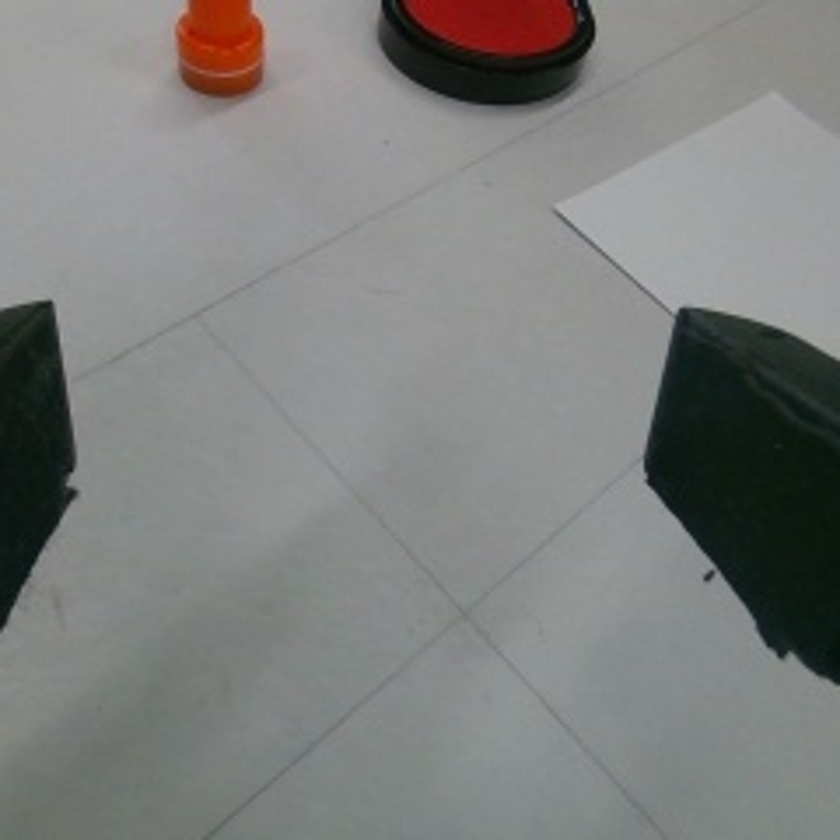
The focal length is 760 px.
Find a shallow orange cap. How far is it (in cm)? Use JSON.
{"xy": [232, 47], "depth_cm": 21.8}
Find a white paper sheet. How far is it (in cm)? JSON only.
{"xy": [761, 225], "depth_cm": 21.3}
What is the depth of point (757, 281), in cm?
20.1
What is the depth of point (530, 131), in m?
0.228
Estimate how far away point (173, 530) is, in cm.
15.1
